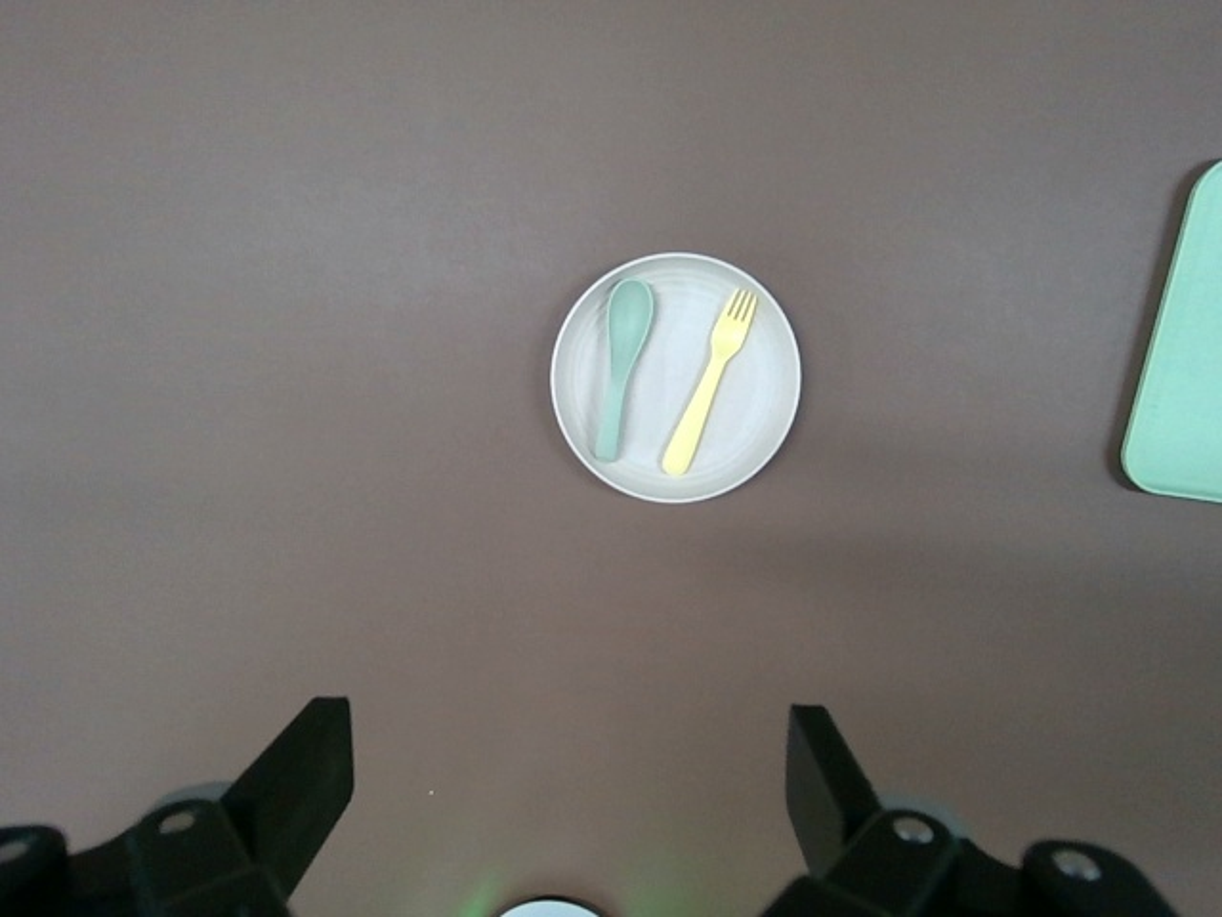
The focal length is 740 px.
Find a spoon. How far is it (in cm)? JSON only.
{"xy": [631, 306], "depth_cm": 59.8}
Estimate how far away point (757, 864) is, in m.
0.689
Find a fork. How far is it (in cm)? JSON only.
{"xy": [732, 325], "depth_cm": 59.9}
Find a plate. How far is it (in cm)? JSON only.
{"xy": [753, 411], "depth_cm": 61.3}
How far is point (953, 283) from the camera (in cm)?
59.2
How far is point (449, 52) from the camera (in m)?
0.577
